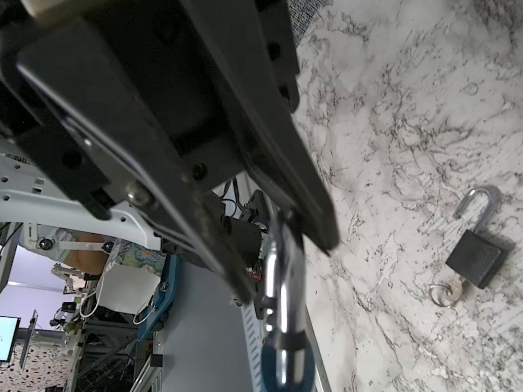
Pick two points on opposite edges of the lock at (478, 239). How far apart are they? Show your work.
Physical size ≈ 8.1 cm
Edge pixels: (457, 301), (496, 187)
Size in pixels = √((496 - 457)² + (301 - 187)²) = 120 px
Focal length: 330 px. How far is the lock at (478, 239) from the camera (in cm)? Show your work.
Depth = focal length × physical size / size in pixels = 330 × 8.1 / 120 = 22.3 cm
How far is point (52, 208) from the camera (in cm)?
35.7
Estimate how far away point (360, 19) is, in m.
0.42
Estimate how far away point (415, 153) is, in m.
0.30
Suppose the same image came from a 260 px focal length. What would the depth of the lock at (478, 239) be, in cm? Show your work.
Depth = focal length × physical size / size in pixels = 260 × 8.1 / 120 = 17.6 cm
